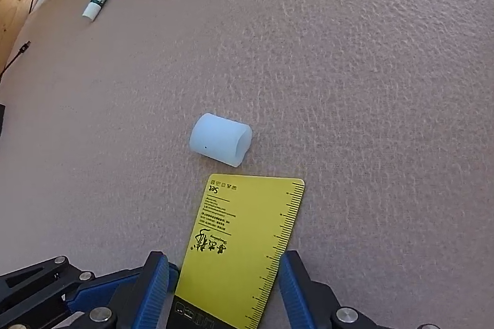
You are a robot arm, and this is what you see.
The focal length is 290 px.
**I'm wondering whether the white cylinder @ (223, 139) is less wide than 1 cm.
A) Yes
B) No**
B)

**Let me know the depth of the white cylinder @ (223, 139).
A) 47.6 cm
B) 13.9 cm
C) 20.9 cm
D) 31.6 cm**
B)

